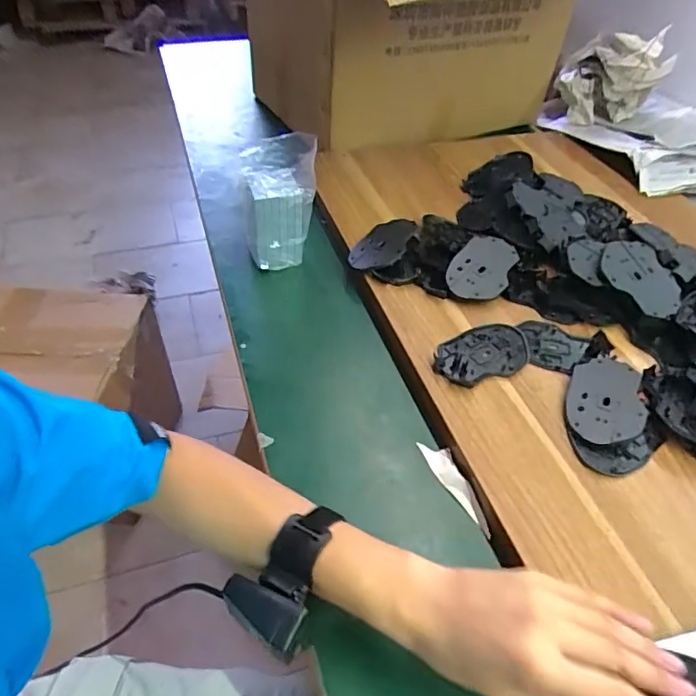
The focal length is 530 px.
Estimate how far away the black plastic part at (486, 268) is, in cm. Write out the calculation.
Edge pixels: (449, 263), (517, 262)
Physical size ≈ 8.7 cm
Size in pixels = √((517 - 449)² + (263 - 262)²) = 68 px
Distance = focal length · physical size / size in pixels = 530 · 8.7 / 68 = 67.8 cm
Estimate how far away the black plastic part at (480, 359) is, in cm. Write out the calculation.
Edge pixels: (433, 369), (526, 342)
Physical size ≈ 10.9 cm
Size in pixels = √((526 - 433)² + (369 - 342)²) = 97 px
Distance = focal length · physical size / size in pixels = 530 · 10.9 / 97 = 59.6 cm
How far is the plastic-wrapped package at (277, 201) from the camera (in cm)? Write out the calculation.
Edge pixels: (278, 135), (277, 271)
Physical size ≈ 17.6 cm
Size in pixels = √((278 - 277)² + (271 - 135)²) = 136 px
Distance = focal length · physical size / size in pixels = 530 · 17.6 / 136 = 68.6 cm
